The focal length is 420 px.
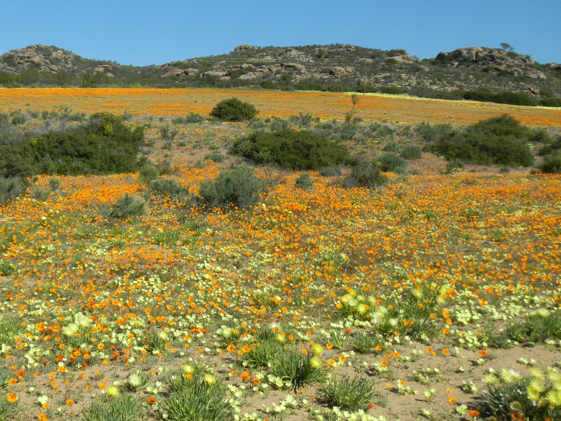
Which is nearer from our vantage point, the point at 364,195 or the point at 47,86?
the point at 364,195

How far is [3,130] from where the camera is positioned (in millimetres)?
17733

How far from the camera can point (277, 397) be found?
12.5ft

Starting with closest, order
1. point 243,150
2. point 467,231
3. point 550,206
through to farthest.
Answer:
point 467,231
point 550,206
point 243,150

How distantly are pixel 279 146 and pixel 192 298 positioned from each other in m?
14.2

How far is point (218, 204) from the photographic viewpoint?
11137 mm

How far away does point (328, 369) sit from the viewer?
4224 millimetres

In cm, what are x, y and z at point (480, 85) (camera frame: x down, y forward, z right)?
(-2191, 7491, 3482)

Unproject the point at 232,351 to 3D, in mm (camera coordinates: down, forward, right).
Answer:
(1550, 4566, -530)

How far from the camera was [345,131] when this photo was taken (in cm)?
2731

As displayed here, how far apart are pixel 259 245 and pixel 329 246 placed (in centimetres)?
142

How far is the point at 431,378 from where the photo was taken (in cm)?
415

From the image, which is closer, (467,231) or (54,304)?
(54,304)

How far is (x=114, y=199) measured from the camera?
443 inches

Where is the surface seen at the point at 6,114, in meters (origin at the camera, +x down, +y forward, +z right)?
(-5.88, 24.49, -16.78)

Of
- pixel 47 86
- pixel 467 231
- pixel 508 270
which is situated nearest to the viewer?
pixel 508 270

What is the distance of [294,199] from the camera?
12.2m

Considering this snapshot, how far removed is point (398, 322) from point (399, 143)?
21810 mm

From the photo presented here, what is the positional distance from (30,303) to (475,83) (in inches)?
3313

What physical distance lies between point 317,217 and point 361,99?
44.0 m

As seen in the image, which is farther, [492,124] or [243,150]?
[492,124]

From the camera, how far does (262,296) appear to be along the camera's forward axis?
5999 mm

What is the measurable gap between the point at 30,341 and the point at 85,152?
12755 mm
